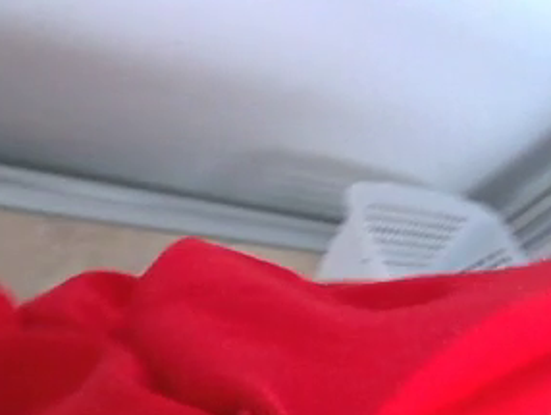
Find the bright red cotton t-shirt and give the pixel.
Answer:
(243, 404)

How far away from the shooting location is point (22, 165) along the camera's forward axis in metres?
0.676

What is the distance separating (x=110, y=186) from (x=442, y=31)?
33.0 centimetres

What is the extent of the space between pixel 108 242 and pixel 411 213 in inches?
12.56

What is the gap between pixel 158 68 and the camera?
62.7cm

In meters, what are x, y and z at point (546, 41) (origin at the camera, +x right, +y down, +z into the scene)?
(0.270, -0.164, 0.755)

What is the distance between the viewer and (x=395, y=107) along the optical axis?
0.770m

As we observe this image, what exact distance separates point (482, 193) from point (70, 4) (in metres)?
0.604

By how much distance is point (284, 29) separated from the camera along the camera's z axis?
633 millimetres

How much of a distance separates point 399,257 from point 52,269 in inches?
15.61

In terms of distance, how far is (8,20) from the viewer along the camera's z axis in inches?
21.48

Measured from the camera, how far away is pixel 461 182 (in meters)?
0.949

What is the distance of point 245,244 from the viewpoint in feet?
2.379

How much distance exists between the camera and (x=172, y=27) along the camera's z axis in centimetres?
59.6

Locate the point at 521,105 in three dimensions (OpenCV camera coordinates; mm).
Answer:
(273, -112, 839)
